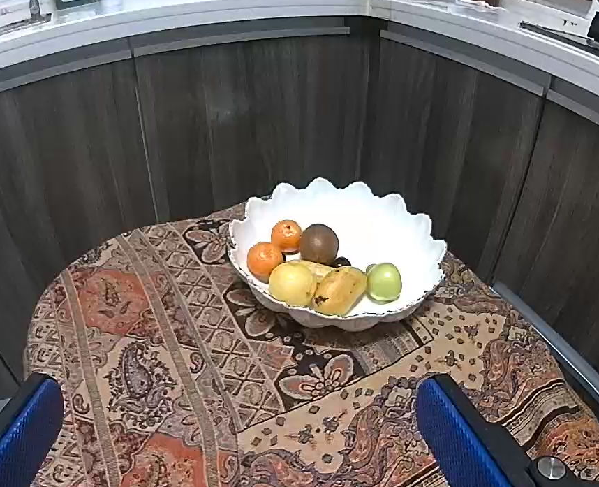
**How far is the patterned cloth at (216, 479) from me, looking through this camera, in centimeters?**
around 34.9 cm

**How far is the point at (20, 206) from me, looking through this camera, in centimeters?**
around 58.4 cm

**How far is the point at (101, 296) from me, looking through this camera, in centimeters?**
around 52.5 cm

**How far is the point at (407, 437) from me, looking through this camera, in centimeters?**
around 39.7 cm

**How far is the point at (70, 165) from me, looking through this camera, in centimeters?**
around 60.0 cm

**How far is the point at (581, 388) from me, looking through this camera, in centimeters?**
around 52.7 cm

